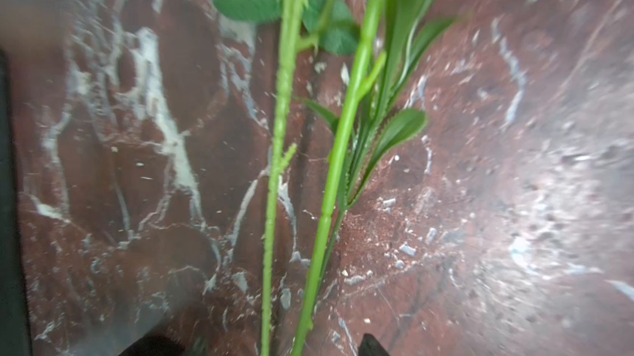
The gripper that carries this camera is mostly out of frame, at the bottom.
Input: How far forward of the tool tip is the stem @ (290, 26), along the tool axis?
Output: 6.9 cm
